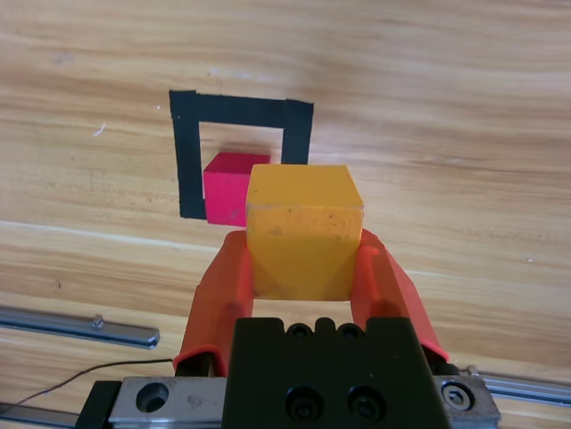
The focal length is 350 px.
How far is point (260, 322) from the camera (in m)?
0.08
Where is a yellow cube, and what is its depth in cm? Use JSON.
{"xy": [304, 209], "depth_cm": 12.2}
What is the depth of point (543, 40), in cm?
20.6
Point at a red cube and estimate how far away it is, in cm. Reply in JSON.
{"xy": [227, 174], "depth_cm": 22.6}
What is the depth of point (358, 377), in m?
0.07
